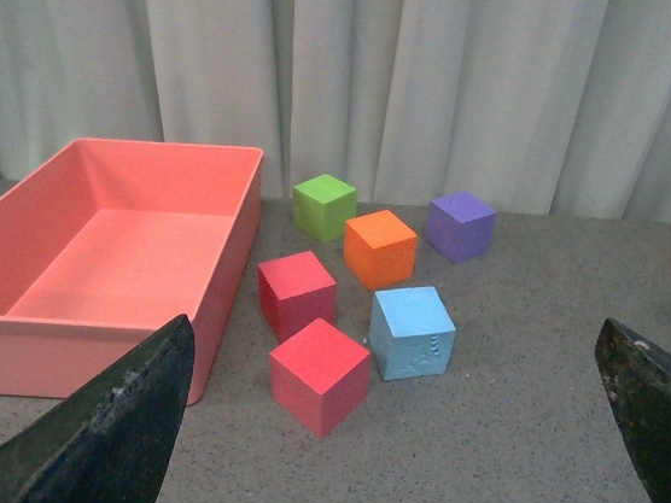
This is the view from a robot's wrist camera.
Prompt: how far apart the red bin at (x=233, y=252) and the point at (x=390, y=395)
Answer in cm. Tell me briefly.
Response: I get 20.5 cm.

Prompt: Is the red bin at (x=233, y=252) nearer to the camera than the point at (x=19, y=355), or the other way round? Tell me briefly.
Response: Should be the point at (x=19, y=355).

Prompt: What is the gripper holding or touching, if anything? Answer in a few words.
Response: Nothing, as far as can be seen.

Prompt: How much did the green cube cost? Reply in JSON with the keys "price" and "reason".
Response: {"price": null, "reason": "The photo doesn't show what the green cube cost."}

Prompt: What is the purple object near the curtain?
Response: It is a purple cube, like a toy block.

